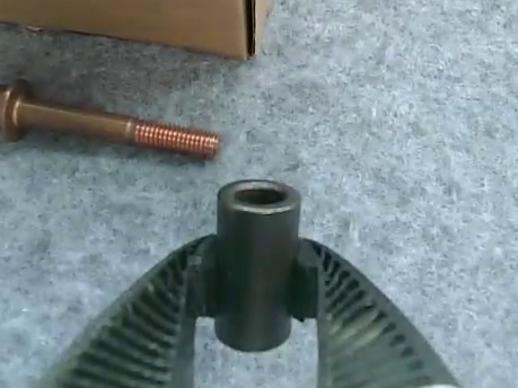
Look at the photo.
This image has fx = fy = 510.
Q1. Tell me the width of the black sleeve at pixel (255, 261) in the real world.
(a) 17 mm
(b) 44 mm
(c) 27 mm
A1. a

Q2. Order the black sleeve at pixel (255, 261) and the bolt at pixel (98, 124) by distance to the camera: which is closest?
(a) the bolt
(b) the black sleeve
A2. b

Q3. So how long's the black sleeve at pixel (255, 261)?
(a) 22 mm
(b) 38 mm
A3. b

Q4. What's the spatial distance between the black sleeve at pixel (255, 261) and the bolt at pixel (98, 124)?
(a) 169 mm
(b) 82 mm
A4. b

